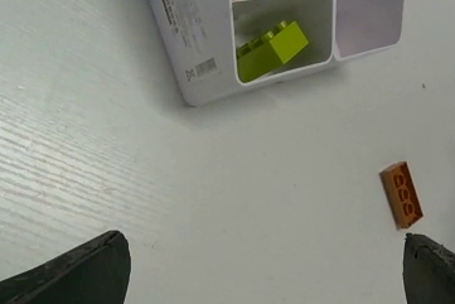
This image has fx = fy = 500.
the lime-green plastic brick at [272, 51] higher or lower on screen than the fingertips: higher
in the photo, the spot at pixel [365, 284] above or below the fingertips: below
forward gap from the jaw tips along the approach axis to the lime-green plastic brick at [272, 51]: 21 cm
